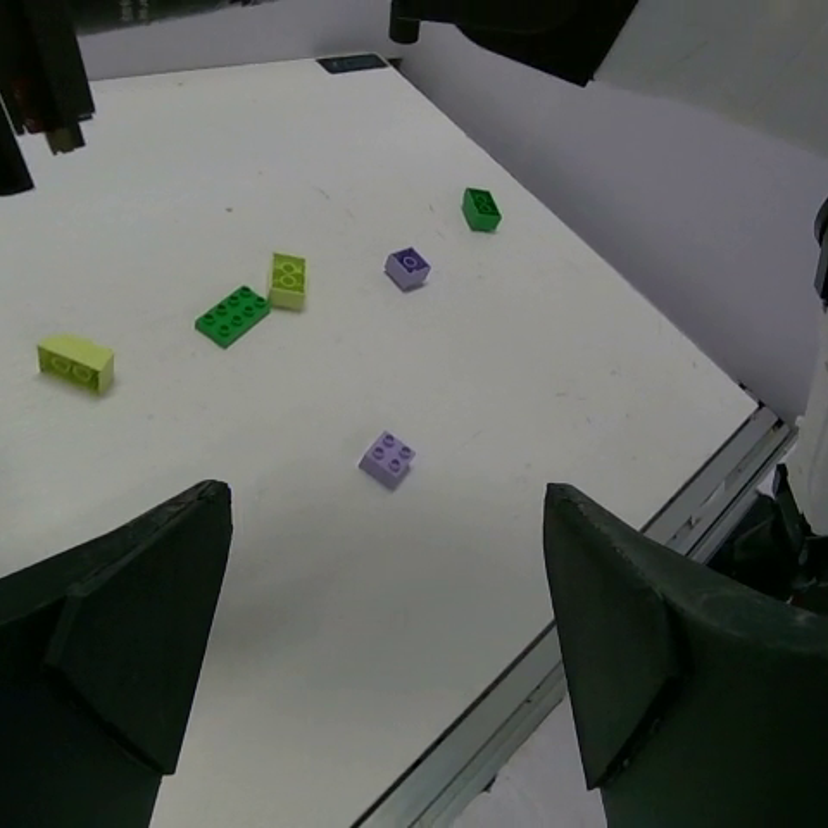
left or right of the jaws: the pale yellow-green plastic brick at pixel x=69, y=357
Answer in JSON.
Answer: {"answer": "left"}
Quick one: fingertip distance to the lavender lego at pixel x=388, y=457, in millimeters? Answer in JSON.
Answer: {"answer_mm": 385}
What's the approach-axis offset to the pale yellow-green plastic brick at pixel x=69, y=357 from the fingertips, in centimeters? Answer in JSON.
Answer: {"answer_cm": 25.2}
